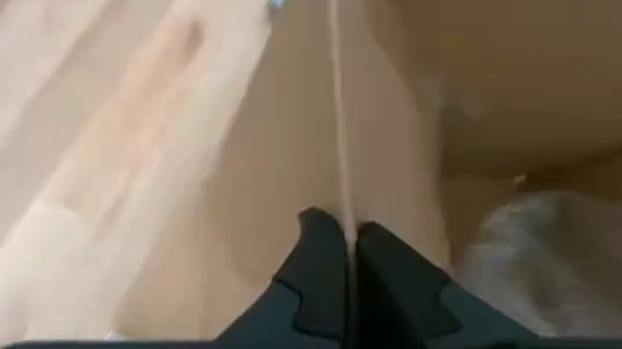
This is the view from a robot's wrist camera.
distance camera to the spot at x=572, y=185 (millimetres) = 318
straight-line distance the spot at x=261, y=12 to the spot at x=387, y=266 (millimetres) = 377
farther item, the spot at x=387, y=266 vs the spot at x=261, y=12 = spot at x=261, y=12
